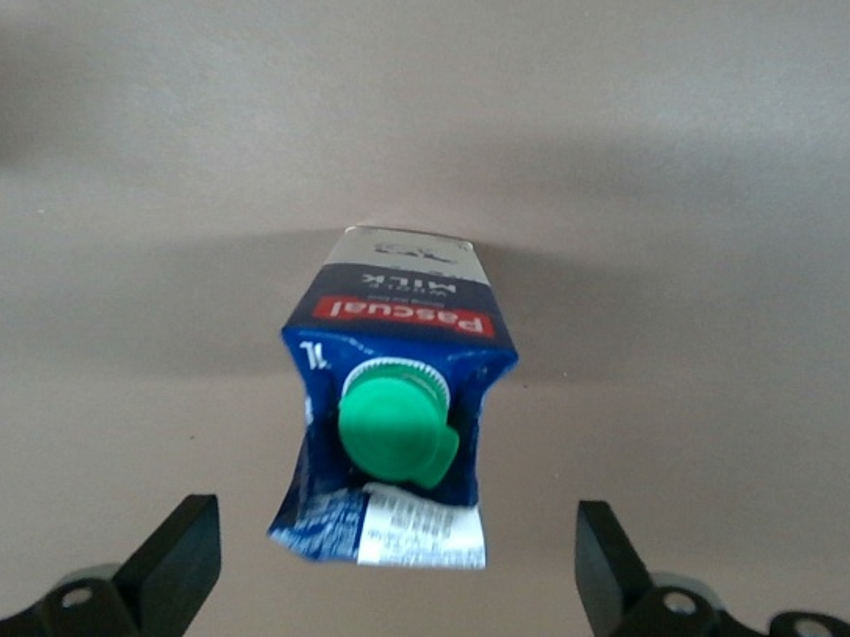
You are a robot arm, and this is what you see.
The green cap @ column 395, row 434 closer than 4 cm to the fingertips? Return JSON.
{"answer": true}
